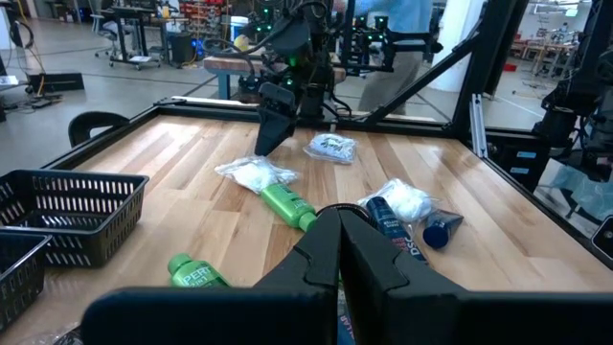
Question: To get to the black basket at (78, 206) in this view, which way must the white packet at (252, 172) slide, left or right?
(A) right (B) left
Answer: B

Question: Would moving the gripper left take it toward the green bottle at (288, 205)?
(A) Yes (B) No
Answer: A

